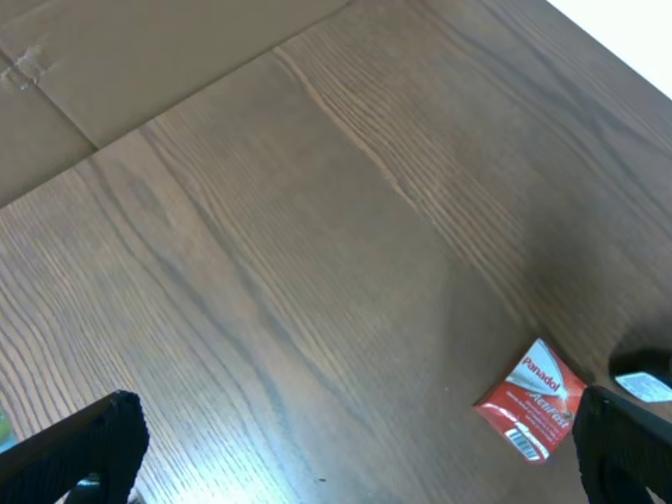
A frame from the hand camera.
<question>Would the red packet at (531, 406) have to move leftward in the picture to reach its centre?</question>
<answer>yes</answer>
<question>Is a left pan the correct fix for the red packet at (531, 406) being off-centre?</question>
<answer>no</answer>
